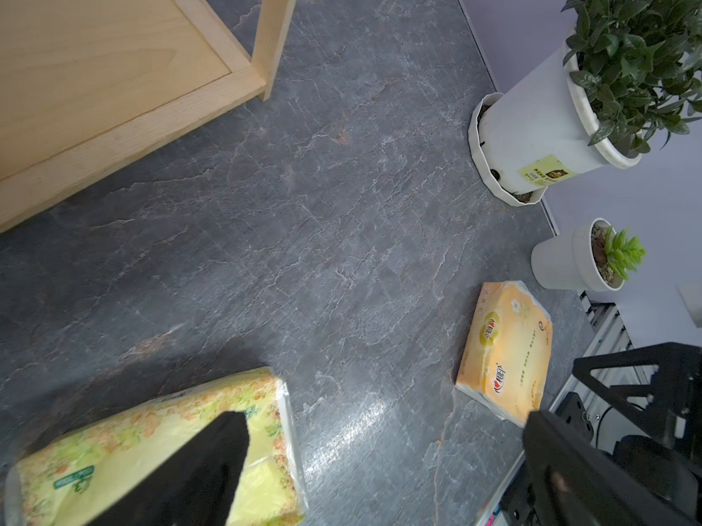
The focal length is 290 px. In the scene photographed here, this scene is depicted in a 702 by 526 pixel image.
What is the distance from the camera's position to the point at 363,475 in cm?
26.3

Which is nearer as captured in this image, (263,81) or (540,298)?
(263,81)

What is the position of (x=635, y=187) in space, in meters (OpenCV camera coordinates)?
(0.446, -0.110, 0.418)

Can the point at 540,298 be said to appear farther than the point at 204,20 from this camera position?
Yes

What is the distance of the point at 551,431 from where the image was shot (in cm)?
7.5

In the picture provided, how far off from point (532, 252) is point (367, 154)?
0.944 ft

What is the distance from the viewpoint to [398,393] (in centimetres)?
29.0

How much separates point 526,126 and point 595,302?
0.376 m

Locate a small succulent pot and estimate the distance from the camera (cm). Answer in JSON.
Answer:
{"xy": [594, 257], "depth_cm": 34.5}

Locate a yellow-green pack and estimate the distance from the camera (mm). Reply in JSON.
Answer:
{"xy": [147, 450], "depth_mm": 175}

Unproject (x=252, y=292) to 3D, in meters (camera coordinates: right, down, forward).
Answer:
(-0.079, 0.023, 0.252)

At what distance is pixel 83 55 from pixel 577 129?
0.425 metres

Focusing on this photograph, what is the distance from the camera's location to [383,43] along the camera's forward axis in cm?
36.4

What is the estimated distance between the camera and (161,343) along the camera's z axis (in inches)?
8.76

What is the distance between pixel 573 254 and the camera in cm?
35.1

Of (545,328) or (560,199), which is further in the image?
(560,199)

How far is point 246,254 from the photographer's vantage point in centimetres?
25.6

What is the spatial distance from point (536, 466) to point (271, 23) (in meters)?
0.278

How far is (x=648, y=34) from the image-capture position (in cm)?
25.1
